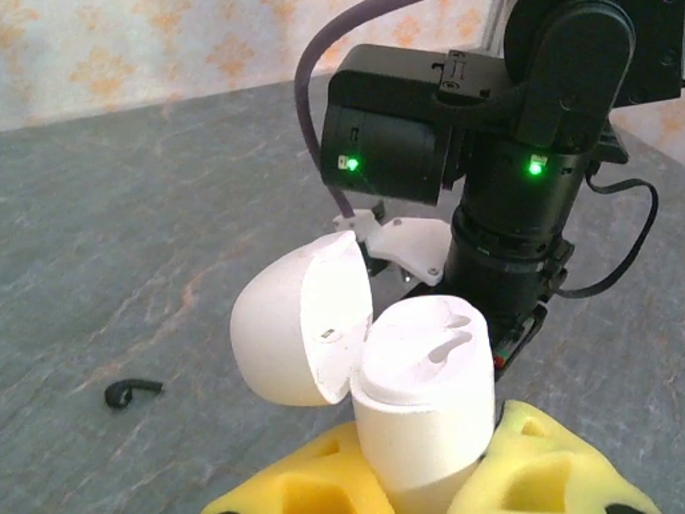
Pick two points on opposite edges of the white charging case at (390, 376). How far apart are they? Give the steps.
Physical size ≈ 4.1 cm
Edge pixels: (277, 261), (475, 462)
Size in the image = √((475 − 277)² + (462 − 261)²) = 282 px
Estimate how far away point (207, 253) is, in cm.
43.1
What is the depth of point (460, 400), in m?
0.068
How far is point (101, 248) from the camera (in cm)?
41.3
